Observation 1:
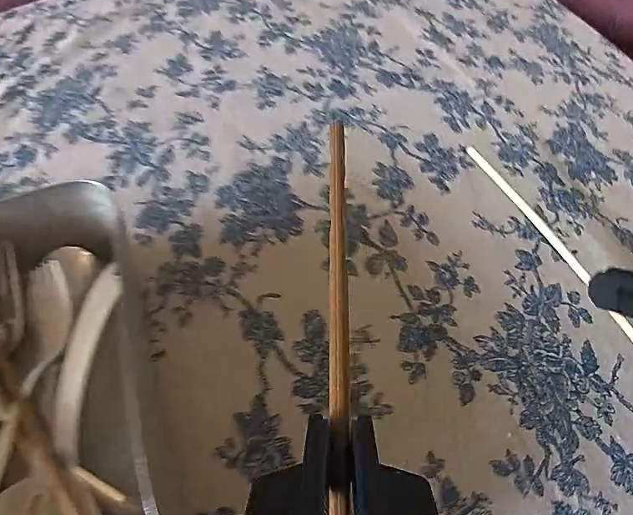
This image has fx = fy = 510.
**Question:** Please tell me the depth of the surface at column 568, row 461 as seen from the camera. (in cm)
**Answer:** 19.5

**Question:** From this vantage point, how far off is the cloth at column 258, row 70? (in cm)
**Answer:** 38.2

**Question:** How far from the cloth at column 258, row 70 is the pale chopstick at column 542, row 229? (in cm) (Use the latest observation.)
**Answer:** 24.1

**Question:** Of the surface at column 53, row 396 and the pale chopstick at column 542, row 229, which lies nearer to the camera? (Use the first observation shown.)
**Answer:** surface at column 53, row 396

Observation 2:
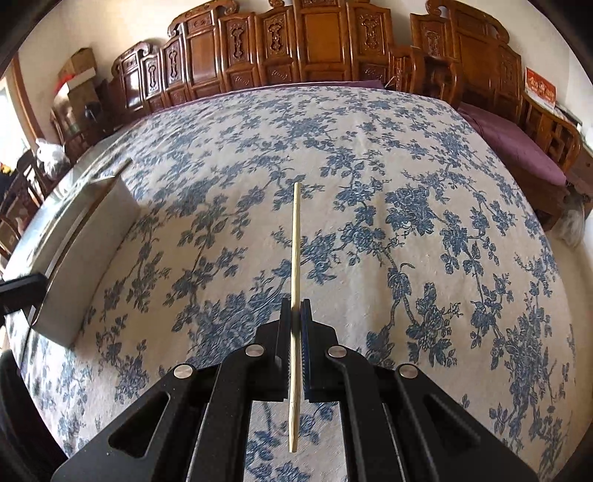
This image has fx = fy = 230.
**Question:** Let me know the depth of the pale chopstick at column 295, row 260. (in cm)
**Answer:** 15.0

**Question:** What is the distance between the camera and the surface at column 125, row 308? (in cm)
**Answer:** 15.9

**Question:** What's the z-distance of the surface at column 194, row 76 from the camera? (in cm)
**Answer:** 100.1

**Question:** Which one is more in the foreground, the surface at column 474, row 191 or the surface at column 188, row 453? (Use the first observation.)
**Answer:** surface at column 188, row 453

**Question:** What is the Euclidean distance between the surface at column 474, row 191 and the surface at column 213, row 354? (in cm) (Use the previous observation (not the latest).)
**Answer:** 18.2

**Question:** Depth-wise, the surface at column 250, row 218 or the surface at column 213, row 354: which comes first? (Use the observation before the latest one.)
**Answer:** surface at column 213, row 354

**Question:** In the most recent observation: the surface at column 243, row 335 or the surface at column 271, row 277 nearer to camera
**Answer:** surface at column 243, row 335

